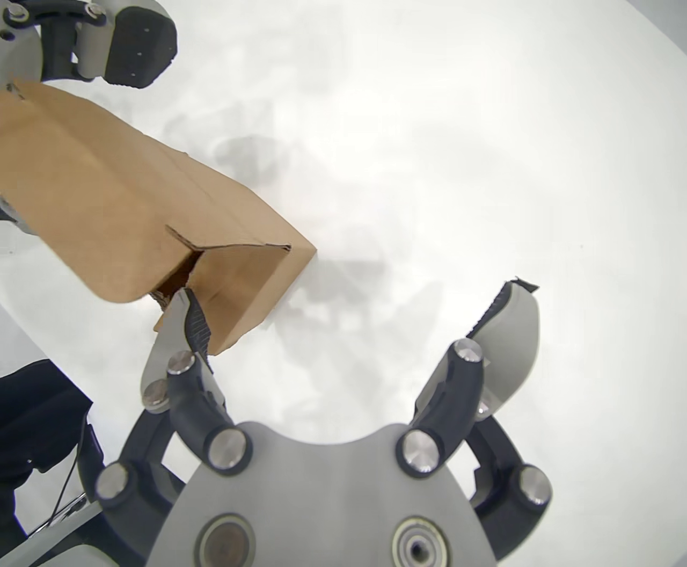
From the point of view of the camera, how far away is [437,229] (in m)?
0.204

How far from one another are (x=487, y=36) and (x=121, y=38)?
246mm

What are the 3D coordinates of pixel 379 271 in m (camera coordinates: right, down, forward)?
(0.043, -0.006, 0.216)

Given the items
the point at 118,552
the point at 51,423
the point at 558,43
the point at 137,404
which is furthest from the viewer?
the point at 51,423

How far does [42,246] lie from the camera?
25.8 centimetres

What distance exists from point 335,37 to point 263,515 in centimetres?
28.3

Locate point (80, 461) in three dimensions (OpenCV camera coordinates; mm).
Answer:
(-604, 443, 595)

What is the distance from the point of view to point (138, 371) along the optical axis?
26.2 cm

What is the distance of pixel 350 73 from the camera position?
0.197m

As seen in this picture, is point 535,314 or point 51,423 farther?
point 51,423

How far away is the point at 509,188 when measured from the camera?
0.191 metres

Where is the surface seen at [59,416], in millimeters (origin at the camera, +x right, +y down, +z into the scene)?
(-735, 375, 672)

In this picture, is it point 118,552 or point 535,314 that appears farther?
point 118,552

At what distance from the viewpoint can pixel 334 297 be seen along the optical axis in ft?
0.736

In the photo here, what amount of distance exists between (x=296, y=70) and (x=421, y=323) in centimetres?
23.4

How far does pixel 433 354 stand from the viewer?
8.55 inches

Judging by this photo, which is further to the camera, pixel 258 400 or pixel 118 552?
pixel 118 552

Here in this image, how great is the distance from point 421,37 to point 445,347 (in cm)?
25.0

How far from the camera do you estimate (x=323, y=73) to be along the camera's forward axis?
7.89 inches

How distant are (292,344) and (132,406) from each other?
7.50 inches

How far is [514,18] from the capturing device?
0.172 m

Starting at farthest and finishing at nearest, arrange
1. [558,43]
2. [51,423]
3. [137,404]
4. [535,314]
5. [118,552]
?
[51,423]
[118,552]
[137,404]
[558,43]
[535,314]

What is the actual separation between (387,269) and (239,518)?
0.186m
